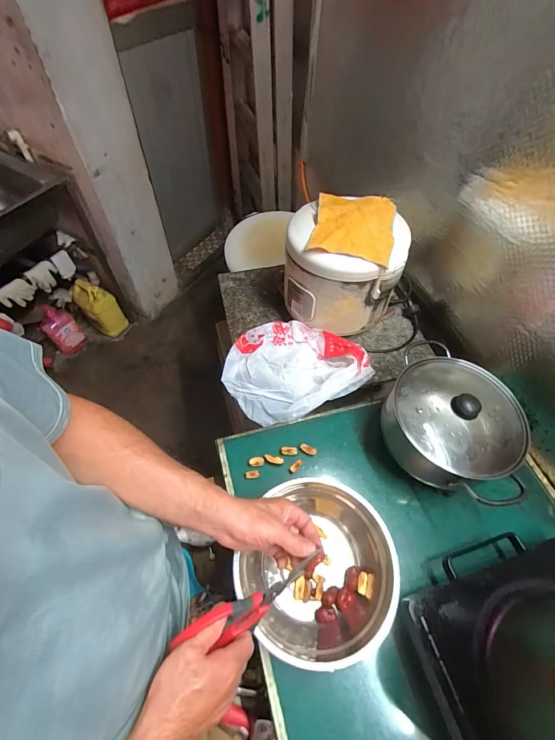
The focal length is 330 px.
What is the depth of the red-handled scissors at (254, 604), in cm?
38.8
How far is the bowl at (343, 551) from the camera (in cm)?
49.8
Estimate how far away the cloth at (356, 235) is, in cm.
66.0
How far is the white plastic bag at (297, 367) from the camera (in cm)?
73.0
